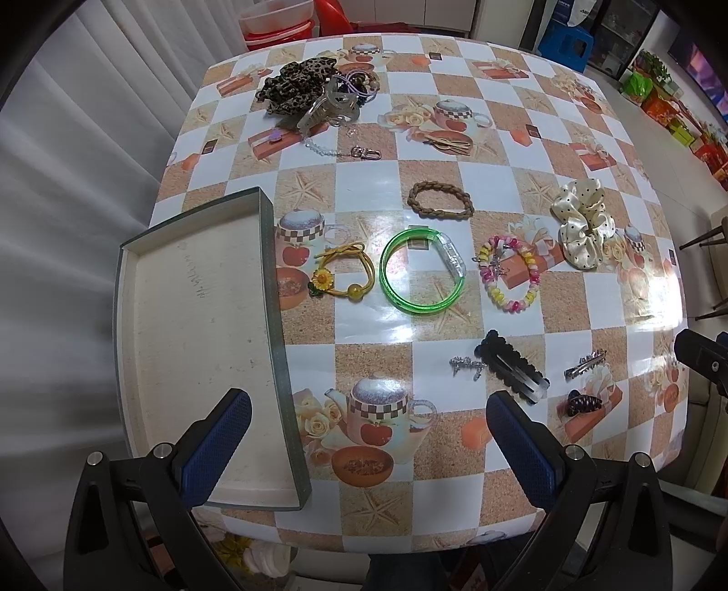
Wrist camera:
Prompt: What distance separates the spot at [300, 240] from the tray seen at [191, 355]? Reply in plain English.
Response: They're about 6.4 inches apart.

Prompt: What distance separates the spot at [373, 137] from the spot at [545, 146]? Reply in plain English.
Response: They're about 9.0 inches apart.

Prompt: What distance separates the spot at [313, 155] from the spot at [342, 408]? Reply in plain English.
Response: They're about 10.6 inches apart.

